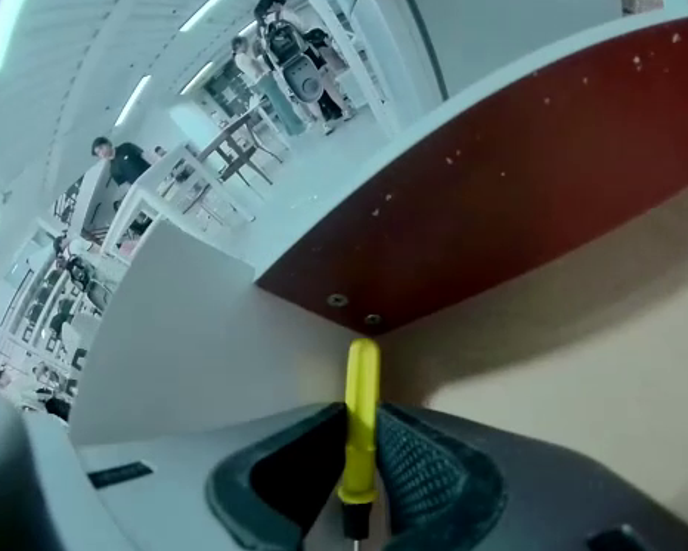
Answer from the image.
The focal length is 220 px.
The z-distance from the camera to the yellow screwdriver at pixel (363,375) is 4 inches.
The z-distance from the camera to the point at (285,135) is 110 inches.
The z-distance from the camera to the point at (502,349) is 4 inches.
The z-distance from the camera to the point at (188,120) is 121 inches.
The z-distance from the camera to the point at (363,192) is 3 inches.
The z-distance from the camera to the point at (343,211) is 3 inches.
